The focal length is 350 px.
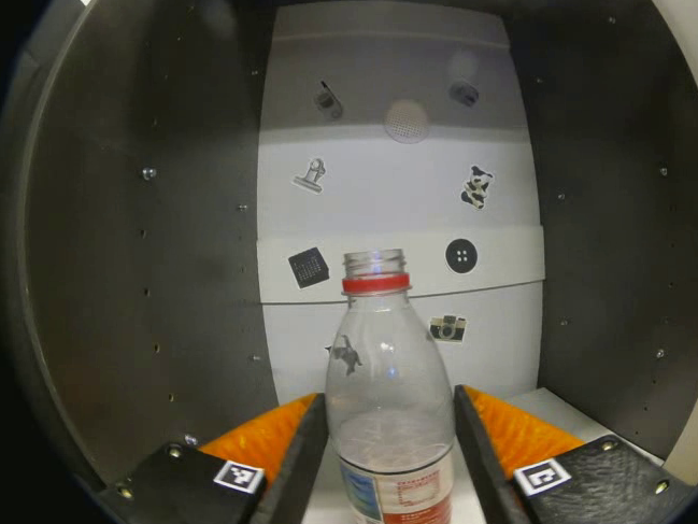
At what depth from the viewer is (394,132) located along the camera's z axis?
0.36 meters

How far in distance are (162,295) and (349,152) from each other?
268mm

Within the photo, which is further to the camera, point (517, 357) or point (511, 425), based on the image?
point (517, 357)

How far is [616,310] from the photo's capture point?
23.3cm

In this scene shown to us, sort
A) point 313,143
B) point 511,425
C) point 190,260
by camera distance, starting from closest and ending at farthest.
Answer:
point 511,425
point 190,260
point 313,143

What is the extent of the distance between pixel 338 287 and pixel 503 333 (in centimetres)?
20.5

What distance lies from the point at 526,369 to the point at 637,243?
24.1 cm

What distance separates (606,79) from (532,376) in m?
0.40

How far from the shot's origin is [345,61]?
35.6 cm

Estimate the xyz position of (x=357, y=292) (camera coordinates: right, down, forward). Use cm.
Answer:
(0.3, 1.3, 13.1)

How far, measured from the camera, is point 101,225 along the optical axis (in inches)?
4.73

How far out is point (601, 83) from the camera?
20.2cm

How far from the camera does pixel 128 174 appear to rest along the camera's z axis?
137 millimetres

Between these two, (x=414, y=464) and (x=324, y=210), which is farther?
(x=324, y=210)

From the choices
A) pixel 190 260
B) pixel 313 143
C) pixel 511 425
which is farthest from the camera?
pixel 313 143

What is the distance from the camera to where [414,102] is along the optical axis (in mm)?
360

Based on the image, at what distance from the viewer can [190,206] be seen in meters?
0.21

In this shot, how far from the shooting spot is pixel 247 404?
278mm

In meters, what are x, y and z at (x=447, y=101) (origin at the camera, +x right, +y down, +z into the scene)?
(0.117, -0.220, 0.360)

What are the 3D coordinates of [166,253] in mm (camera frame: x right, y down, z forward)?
(-107, -3, 179)

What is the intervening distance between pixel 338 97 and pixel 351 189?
0.428 ft

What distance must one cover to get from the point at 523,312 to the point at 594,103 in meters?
0.28

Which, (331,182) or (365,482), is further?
(331,182)
